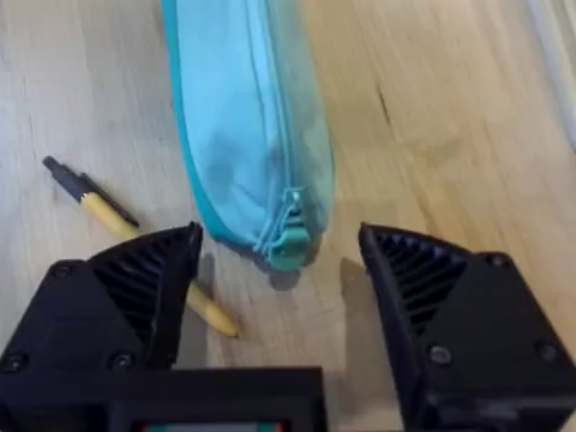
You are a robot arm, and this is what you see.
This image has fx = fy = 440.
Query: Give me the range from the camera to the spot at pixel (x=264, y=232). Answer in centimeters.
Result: Approx. 20.3 cm.
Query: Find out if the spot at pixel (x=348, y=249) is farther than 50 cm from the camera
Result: No.
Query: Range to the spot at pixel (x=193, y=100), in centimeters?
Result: Approx. 23.3 cm.
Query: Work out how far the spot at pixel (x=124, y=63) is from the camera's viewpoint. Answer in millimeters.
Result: Approx. 280 mm.
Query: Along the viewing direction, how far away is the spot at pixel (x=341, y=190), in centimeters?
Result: Approx. 27.6 cm.
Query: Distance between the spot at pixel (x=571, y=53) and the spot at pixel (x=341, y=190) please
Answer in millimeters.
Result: Approx. 199 mm.
